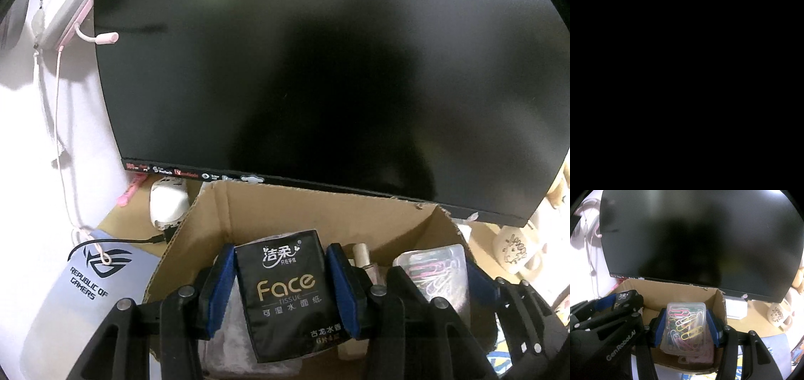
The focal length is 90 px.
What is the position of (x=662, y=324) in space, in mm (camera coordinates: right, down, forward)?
(-27, 42, 92)

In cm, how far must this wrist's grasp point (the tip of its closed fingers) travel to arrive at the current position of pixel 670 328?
3.8

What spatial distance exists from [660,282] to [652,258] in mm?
64

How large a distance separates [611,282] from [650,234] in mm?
359

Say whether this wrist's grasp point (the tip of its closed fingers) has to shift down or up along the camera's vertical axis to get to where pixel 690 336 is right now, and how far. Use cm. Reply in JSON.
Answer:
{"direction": "down", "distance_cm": 2.1}

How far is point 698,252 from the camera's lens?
17.6cm

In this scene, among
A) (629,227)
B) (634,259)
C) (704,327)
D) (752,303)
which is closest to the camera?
(704,327)

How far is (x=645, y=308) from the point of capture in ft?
0.860

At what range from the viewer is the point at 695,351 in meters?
0.084

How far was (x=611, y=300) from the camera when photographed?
0.093 metres

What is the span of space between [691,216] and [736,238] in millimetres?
98

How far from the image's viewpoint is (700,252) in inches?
6.88

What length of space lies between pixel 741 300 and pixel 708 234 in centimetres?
21.1

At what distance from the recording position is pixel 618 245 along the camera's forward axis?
0.186 metres

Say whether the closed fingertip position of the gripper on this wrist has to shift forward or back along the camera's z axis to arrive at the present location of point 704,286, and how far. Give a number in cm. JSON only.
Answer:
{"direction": "forward", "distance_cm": 9.2}

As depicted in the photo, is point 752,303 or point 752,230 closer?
point 752,230

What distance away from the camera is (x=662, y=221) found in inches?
5.65

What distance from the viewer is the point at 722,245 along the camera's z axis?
15.6 cm

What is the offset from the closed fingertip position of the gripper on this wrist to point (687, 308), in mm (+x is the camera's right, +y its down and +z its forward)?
(1, -10, -16)

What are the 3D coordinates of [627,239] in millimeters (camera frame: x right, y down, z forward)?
(-156, -125, 175)

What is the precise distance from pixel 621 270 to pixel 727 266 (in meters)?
0.312

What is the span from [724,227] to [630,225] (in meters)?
0.213

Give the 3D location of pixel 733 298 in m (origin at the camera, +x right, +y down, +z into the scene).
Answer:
(0.139, 0.035, 0.243)

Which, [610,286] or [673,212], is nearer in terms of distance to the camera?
[673,212]

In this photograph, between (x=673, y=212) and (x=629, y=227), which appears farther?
(x=629, y=227)

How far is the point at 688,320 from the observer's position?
104mm

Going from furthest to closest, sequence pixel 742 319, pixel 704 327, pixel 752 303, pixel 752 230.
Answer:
pixel 752 303
pixel 742 319
pixel 752 230
pixel 704 327
